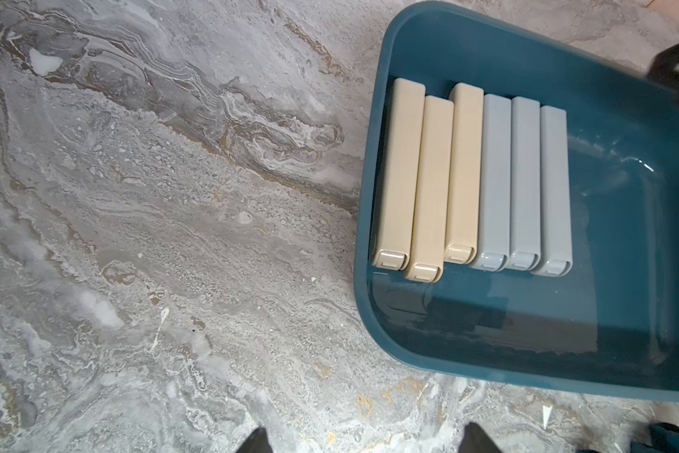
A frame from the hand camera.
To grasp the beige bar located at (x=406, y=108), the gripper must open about 2.6 cm.
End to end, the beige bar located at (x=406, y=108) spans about 14.2 cm.
